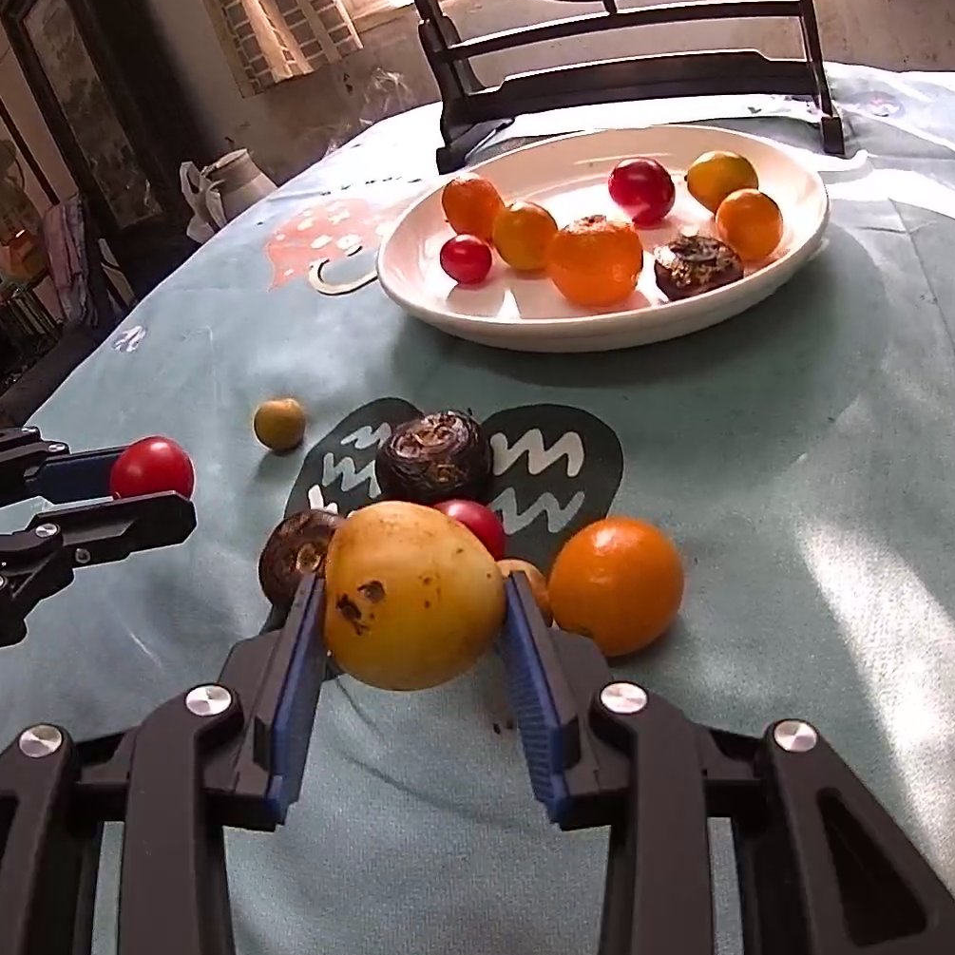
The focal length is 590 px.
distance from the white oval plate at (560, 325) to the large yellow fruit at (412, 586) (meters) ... 0.143
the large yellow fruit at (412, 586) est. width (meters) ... 0.034
